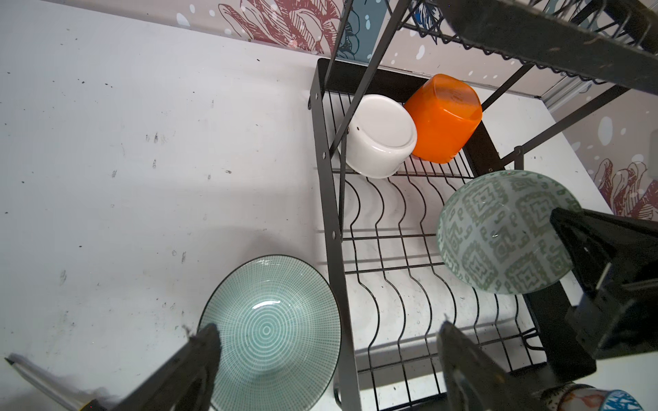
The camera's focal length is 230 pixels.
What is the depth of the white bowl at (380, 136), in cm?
31.3
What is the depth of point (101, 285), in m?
0.222
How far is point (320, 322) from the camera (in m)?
0.217
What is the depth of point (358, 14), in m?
0.446
